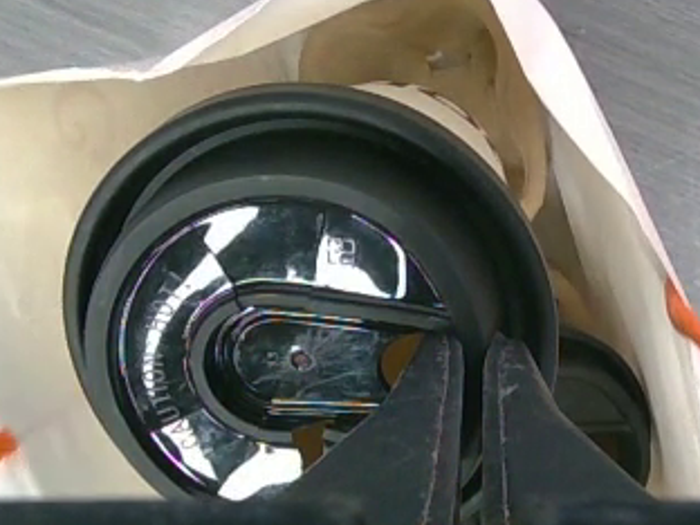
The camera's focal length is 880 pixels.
Find which of the spot at pixel (461, 301) and the spot at pixel (137, 3) lies farther from the camera.
Options: the spot at pixel (461, 301) | the spot at pixel (137, 3)
-> the spot at pixel (137, 3)
Let me know the depth of the spot at pixel (328, 126).
Options: 147 mm | 415 mm | 247 mm | 87 mm
-> 147 mm
which is deeper the spot at pixel (120, 395) or the spot at pixel (122, 52)
Options: the spot at pixel (122, 52) | the spot at pixel (120, 395)
-> the spot at pixel (122, 52)
distance from the spot at pixel (120, 395) to the spot at pixel (122, 52)?
Options: 292 mm | 37 mm | 146 mm | 74 mm
-> 292 mm
Looking at this photo, what's the depth of the spot at pixel (579, 41)?
Options: 770 mm | 372 mm | 180 mm | 87 mm
-> 372 mm
How far away from the viewer does the spot at pixel (137, 189) sit?
Options: 155 mm | 295 mm | 82 mm | 43 mm
-> 155 mm
Give the 3D distance separating the spot at pixel (328, 126) and the spot at pixel (137, 189).
Options: 114 mm | 35 mm | 63 mm
-> 35 mm
